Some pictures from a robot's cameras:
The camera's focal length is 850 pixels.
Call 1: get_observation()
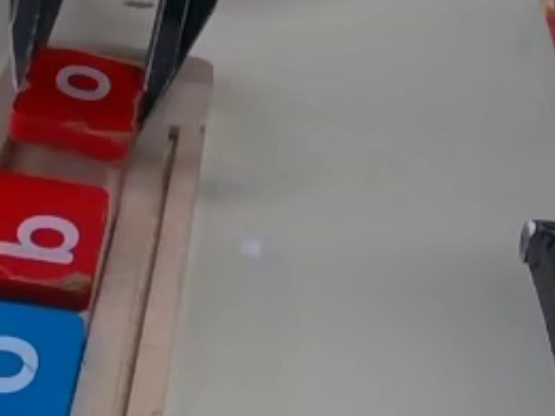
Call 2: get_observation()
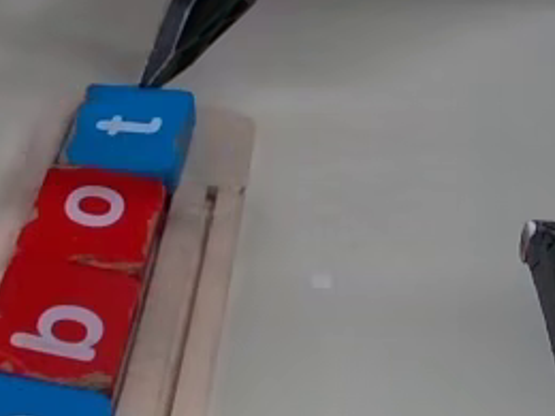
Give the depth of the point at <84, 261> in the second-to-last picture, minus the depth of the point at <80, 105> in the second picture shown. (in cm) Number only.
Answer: -4.1
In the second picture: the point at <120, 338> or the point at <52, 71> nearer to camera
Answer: point at <120, 338>
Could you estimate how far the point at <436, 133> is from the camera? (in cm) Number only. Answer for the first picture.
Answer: 23.9
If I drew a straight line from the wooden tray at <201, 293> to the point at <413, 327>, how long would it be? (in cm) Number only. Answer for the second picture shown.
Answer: 4.9
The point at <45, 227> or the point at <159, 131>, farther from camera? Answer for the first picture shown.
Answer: point at <159, 131>
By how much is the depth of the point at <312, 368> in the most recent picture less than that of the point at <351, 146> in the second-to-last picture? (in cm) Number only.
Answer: 3.9
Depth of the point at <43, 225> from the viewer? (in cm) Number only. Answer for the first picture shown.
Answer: 18.4
